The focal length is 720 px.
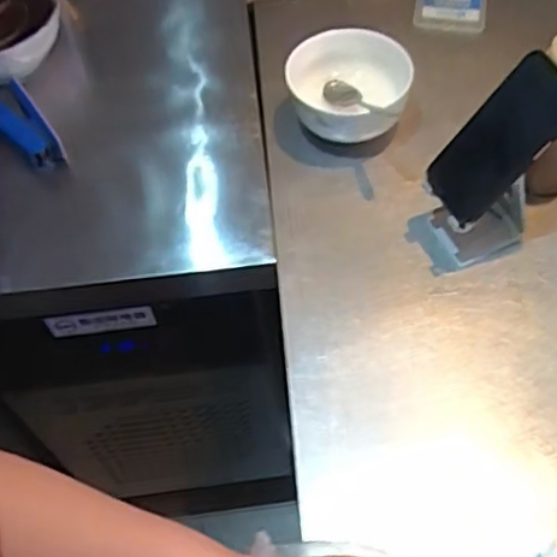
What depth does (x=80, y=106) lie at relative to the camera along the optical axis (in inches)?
33.06

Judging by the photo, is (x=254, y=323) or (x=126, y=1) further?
(x=126, y=1)

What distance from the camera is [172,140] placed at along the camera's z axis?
2.642 ft

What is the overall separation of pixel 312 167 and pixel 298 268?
0.13 metres

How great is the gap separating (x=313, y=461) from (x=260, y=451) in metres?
0.47

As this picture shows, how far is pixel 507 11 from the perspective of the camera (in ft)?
3.00

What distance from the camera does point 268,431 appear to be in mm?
1013

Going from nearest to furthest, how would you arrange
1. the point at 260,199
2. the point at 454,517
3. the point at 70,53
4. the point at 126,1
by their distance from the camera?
the point at 454,517 → the point at 260,199 → the point at 70,53 → the point at 126,1

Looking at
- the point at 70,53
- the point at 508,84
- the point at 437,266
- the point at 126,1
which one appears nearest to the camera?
the point at 508,84

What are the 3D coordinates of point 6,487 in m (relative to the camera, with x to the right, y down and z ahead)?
(-0.147, 0.114, 0.396)

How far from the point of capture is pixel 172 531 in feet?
1.22

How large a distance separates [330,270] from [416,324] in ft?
0.36

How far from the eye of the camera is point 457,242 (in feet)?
2.29

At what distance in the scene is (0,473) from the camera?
1.338 ft

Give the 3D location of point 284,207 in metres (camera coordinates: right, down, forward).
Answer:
(0.007, -0.073, 0.765)

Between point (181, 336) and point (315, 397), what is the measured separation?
247 mm

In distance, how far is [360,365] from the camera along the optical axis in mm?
638

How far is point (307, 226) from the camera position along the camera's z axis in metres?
0.75

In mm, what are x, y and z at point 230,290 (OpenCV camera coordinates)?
(-48, 13, 742)

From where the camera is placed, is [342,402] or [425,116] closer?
[342,402]

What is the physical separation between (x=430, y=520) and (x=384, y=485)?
47 mm

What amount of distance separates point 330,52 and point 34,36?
321 mm

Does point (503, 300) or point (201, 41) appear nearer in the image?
point (503, 300)
